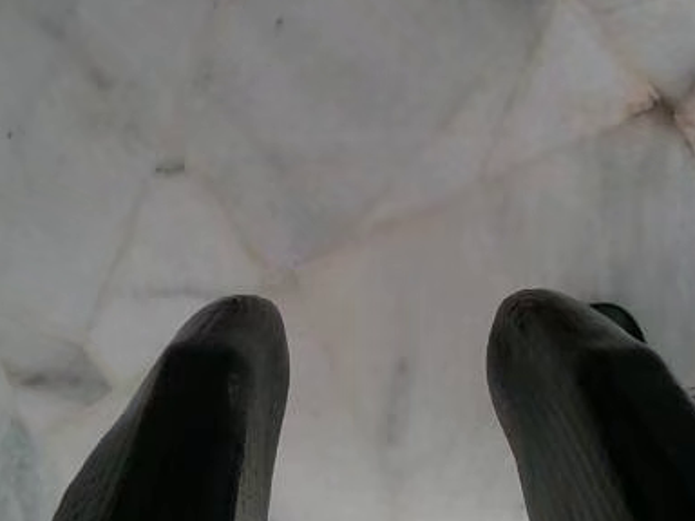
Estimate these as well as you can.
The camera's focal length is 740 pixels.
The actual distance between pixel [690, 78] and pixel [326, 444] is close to 0.47 m.
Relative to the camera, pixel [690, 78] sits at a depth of 0.66 m.
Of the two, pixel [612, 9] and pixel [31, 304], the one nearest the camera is pixel [612, 9].
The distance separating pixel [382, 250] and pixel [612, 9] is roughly 0.30 m.
